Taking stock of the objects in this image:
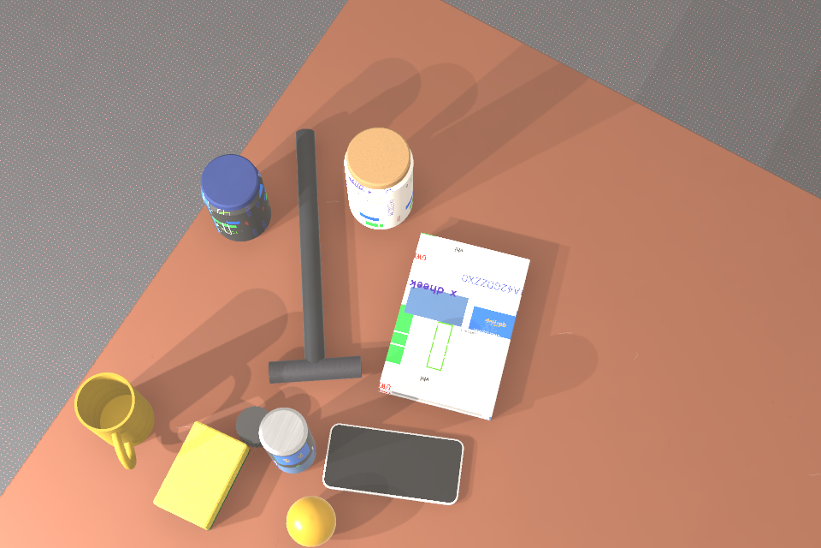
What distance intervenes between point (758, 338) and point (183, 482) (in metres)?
0.711

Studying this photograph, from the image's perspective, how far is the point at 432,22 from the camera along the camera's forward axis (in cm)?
156.5

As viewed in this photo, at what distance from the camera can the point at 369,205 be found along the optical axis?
1.392 meters

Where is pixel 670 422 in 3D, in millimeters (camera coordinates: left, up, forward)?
(-312, -178, 1396)

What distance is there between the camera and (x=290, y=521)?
4.309 feet

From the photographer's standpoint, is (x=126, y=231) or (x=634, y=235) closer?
(x=634, y=235)

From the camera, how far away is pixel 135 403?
1298mm

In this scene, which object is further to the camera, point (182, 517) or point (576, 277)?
point (576, 277)

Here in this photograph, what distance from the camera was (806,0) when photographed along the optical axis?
256.2cm

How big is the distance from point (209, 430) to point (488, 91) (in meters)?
0.568

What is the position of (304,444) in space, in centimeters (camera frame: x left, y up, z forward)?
(11.5, -18.4, 125.9)

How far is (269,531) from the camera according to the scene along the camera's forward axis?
1.355 meters

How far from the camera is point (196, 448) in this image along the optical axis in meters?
1.352

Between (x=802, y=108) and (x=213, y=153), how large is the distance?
1.252 metres

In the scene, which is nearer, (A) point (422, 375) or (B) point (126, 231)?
(A) point (422, 375)

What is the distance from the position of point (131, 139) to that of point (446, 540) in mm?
1397

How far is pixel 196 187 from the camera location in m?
2.418
